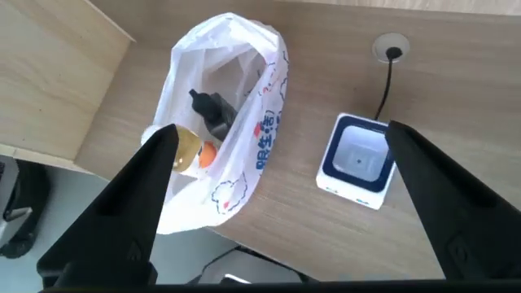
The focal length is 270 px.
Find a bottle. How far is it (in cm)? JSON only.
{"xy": [212, 107], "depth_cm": 39.2}
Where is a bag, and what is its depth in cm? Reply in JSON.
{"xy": [229, 61], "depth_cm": 50.2}
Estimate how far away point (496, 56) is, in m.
0.404
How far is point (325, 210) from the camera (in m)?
0.412
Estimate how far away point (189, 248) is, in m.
1.237
